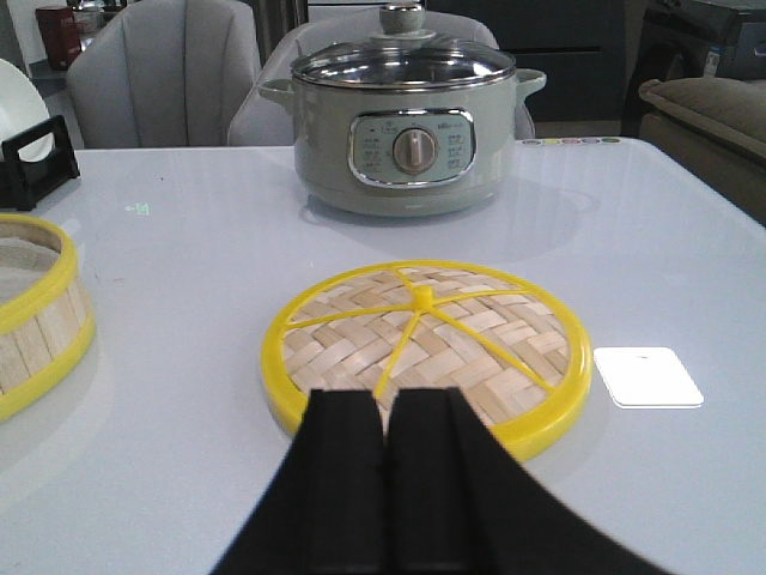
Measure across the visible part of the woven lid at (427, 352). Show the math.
True size ≈ 21.2 cm
Edges: (267, 333), (589, 372)
Apparent size = √((589 − 267)² + (372 − 333)²) = 324 px
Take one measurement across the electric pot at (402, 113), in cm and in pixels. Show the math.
True size ≈ 25.8 cm
Edges: (296, 61), (505, 176)
Apparent size = √((505 − 296)² + (176 − 61)²) = 239 px
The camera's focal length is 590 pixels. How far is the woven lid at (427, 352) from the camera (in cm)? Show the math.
Distance from the camera = focal length × true size ÷ apparent size = 590 × 21.2 ÷ 324 = 38.6 cm
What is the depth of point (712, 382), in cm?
38.5
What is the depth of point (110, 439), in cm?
35.4
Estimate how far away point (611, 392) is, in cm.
37.8
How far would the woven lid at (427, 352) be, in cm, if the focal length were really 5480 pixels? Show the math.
Distance from the camera = focal length × true size ÷ apparent size = 5480 × 21.2 ÷ 324 = 358.6 cm
